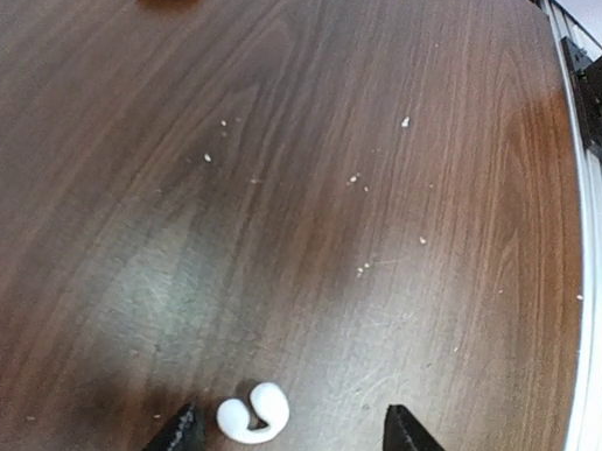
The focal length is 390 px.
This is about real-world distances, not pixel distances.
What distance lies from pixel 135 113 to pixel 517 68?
13.10 inches

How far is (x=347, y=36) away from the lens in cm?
24.4

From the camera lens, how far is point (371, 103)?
228mm

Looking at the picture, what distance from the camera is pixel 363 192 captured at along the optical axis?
20.2cm

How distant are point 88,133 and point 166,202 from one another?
0.053 metres

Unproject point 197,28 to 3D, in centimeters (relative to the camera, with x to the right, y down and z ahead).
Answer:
(-6.0, -11.6, 20.7)

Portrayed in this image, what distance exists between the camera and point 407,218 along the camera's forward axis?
0.206 meters

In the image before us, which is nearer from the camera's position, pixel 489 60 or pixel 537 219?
pixel 537 219

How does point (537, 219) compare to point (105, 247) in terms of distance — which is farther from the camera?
point (537, 219)

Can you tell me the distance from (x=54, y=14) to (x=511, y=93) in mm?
347

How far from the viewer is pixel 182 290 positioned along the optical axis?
156 millimetres

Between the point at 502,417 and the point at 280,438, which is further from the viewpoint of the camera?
the point at 502,417

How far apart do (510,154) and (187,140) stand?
22.4 cm

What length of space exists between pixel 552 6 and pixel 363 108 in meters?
0.487

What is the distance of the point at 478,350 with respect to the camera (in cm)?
19.3

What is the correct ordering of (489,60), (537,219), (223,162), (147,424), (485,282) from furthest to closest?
(489,60) > (537,219) > (485,282) > (223,162) > (147,424)

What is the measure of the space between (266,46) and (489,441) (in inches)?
10.22

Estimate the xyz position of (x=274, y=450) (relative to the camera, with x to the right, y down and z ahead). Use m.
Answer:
(-0.010, 0.093, 0.145)

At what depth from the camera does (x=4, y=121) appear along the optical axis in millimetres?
151

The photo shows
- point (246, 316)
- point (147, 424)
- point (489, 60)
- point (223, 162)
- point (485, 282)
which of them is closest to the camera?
point (147, 424)

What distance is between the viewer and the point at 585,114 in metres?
0.320

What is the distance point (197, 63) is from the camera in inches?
7.79

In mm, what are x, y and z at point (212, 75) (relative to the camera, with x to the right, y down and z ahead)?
(-47, -81, 198)
